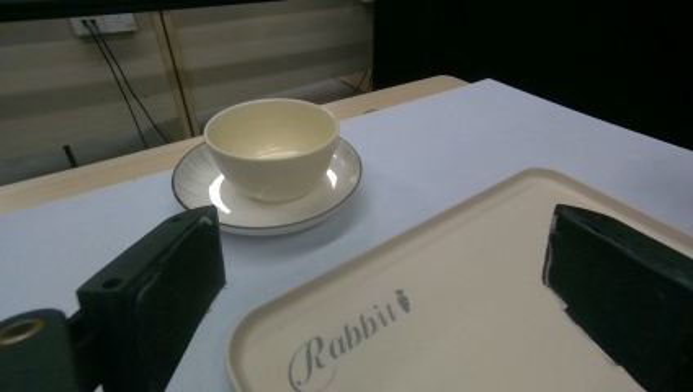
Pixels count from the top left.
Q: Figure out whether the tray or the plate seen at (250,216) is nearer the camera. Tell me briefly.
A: Looks like the tray.
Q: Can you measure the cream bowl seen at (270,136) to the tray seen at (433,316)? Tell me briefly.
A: Looks like 24.8 cm.
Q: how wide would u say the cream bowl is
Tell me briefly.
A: Maybe 10.2 cm.
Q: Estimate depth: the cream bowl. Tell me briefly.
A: It's roughly 38.5 cm from the lens.
